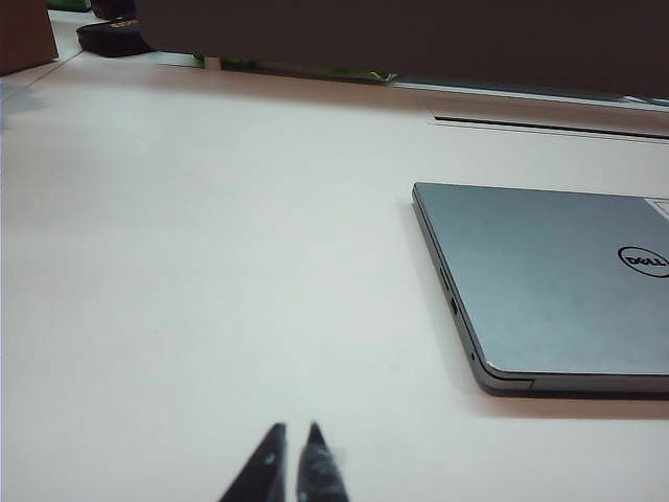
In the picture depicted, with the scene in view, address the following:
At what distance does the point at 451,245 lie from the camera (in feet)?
1.18

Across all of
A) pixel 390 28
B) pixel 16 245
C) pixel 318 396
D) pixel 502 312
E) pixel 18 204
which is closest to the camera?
pixel 318 396

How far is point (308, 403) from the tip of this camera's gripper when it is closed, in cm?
16.8

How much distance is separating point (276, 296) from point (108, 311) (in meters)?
0.10

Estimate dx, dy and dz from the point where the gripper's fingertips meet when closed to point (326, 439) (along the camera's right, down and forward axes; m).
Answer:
(0.001, 0.057, 0.146)

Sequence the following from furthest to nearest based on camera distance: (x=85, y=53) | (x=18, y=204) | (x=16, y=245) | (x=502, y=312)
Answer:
1. (x=85, y=53)
2. (x=18, y=204)
3. (x=16, y=245)
4. (x=502, y=312)

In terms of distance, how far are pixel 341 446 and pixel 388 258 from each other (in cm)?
16.7

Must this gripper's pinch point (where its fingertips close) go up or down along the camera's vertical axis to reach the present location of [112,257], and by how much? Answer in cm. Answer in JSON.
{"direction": "up", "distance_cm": 3.4}

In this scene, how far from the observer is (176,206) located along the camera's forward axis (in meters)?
0.41

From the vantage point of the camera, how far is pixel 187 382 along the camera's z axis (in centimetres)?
26.0

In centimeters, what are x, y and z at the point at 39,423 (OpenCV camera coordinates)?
(-14.9, 8.4, 23.3)

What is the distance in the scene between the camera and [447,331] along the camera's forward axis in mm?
313

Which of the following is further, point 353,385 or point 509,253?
point 509,253

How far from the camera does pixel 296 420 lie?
0.813 ft

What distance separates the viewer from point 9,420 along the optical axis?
23.2 centimetres

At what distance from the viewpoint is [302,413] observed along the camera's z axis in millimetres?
252

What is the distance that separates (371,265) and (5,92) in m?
0.53

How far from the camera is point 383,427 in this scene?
25.0 centimetres

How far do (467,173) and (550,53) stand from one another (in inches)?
13.56

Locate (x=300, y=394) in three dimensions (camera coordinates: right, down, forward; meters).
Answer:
(-0.024, 0.078, 0.261)

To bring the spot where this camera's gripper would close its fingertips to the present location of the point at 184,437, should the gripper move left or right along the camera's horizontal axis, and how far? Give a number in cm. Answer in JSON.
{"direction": "left", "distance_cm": 6.9}

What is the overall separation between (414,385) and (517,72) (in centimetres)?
62.9

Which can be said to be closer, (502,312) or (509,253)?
(502,312)

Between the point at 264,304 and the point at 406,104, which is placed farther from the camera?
the point at 406,104

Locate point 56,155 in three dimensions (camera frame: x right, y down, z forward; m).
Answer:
(-0.277, -0.094, 0.461)

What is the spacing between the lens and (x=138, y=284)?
32.1cm

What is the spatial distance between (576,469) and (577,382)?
0.05 metres
